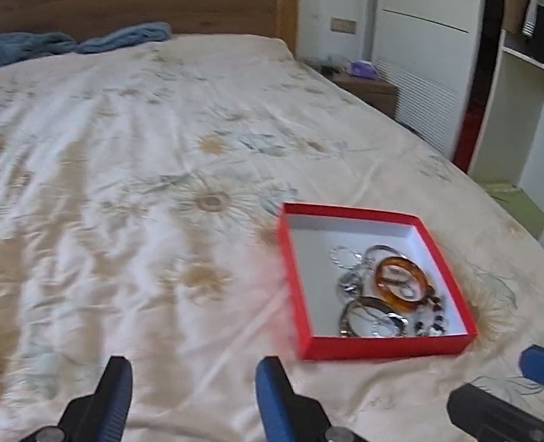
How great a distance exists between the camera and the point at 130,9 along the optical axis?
152.1 cm

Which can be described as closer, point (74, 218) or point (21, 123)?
point (74, 218)

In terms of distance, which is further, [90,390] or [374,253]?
[374,253]

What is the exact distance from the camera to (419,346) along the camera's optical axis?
0.34 meters

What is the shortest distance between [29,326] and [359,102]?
1.06 meters

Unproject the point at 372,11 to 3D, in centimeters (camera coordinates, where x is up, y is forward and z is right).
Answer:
(125.0, 194.6, 65.4)

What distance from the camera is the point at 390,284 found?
0.44 meters

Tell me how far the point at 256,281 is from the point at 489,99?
5.155 feet

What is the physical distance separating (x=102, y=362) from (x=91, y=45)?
143.4 centimetres

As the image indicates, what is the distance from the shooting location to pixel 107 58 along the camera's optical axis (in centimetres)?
122.4

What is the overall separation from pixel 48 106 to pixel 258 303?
0.88 meters

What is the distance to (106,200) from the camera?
517 mm

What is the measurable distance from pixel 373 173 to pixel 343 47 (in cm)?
175.5

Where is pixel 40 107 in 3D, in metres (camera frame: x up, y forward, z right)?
(0.345, 0.880, -0.629)

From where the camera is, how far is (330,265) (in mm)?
453

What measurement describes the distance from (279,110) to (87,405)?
91.1cm

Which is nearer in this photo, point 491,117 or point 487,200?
point 487,200

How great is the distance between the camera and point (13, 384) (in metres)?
0.26

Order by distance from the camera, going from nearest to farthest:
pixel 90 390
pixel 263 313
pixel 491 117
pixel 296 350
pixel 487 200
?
pixel 90 390, pixel 296 350, pixel 263 313, pixel 487 200, pixel 491 117

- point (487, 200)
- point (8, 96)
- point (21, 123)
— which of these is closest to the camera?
point (487, 200)

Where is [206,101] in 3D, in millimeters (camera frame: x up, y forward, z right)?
(318, 946, -160)

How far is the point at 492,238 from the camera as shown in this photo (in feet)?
1.75

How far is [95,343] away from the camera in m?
0.32
